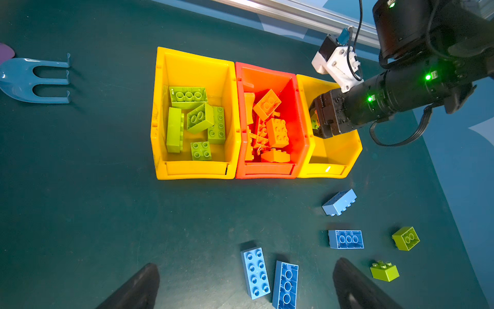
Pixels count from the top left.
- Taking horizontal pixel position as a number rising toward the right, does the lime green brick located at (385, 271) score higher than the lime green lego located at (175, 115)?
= yes
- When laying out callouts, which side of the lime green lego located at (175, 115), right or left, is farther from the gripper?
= left
